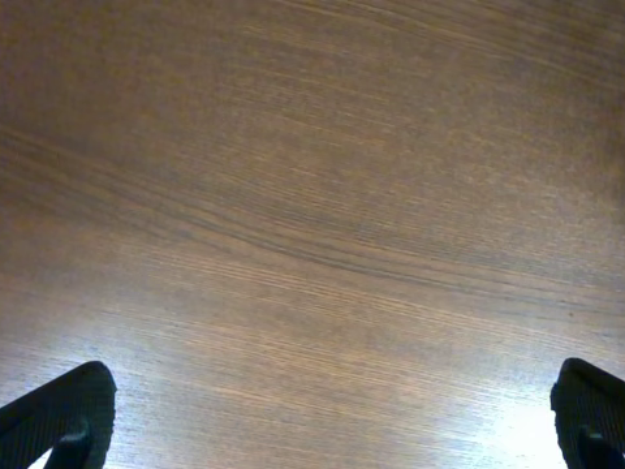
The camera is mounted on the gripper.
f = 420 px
The actual distance between the point at (283, 129) and the point at (452, 405) is close to 23.4 centimetres.
From the viewpoint of this photo, the point at (147, 259) is 30.2 centimetres away.
In the real scene, the point at (310, 365) and the point at (27, 352) are separated by 20.1 centimetres, point to point.
The distance between the lens and the point at (310, 365) is 30.7 centimetres.
The point at (136, 39) has a depth from the camera of 28.2 centimetres.
